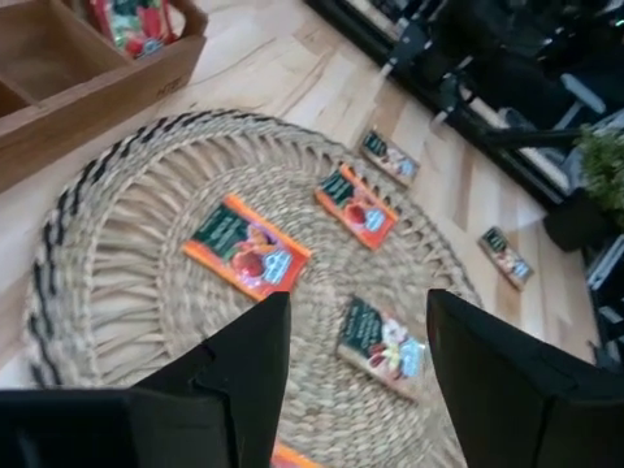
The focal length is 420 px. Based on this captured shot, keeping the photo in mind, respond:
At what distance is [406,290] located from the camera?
1.203 ft

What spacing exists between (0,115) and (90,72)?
7.4 cm

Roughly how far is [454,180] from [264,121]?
0.889 feet

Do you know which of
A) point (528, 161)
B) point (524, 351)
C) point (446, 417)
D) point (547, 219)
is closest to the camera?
point (524, 351)

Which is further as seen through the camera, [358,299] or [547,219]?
[547,219]

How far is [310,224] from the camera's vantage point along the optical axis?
0.35 meters

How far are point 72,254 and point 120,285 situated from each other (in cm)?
3.0

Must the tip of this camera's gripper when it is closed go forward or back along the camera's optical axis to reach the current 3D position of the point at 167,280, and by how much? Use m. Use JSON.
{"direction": "forward", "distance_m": 0.149}

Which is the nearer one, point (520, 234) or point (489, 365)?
point (489, 365)

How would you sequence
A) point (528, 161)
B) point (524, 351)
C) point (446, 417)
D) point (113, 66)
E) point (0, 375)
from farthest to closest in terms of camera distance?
point (528, 161) → point (446, 417) → point (113, 66) → point (0, 375) → point (524, 351)

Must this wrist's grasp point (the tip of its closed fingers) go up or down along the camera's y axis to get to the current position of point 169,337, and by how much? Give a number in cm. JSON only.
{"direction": "down", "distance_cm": 3.9}

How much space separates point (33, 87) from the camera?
27.7 centimetres

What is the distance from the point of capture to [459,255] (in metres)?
0.45

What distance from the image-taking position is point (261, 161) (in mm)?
359

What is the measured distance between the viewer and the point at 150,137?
1.017 feet

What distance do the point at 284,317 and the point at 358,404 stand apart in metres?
0.21

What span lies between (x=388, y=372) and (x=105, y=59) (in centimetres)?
28.8

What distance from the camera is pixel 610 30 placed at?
151.8cm

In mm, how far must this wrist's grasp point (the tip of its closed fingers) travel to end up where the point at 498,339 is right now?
40

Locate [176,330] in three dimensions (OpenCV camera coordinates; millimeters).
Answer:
(-78, 56, 245)

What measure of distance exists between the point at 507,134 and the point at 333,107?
0.965 ft

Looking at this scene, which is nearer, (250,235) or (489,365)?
(489,365)

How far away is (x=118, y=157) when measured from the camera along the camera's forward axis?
0.29m

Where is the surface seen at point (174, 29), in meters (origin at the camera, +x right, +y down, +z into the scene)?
(-0.106, -0.159, 0.328)

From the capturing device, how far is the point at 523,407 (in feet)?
0.21

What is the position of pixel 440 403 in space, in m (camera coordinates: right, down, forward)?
(0.099, 0.131, 0.319)

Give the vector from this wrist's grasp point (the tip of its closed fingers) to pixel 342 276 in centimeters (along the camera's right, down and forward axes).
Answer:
(1.1, 1.4, 22.5)
